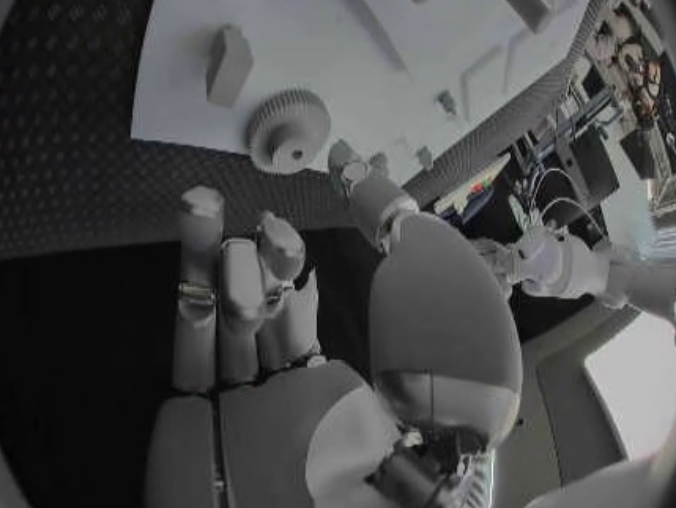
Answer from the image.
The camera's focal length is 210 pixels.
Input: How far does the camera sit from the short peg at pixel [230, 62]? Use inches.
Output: ~2.5 inches
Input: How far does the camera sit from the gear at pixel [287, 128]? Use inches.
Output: ~4.8 inches
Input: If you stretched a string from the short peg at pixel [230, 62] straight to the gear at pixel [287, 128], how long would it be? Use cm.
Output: ~6.0 centimeters
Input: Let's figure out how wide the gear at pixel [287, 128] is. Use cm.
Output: ~5.6 centimeters
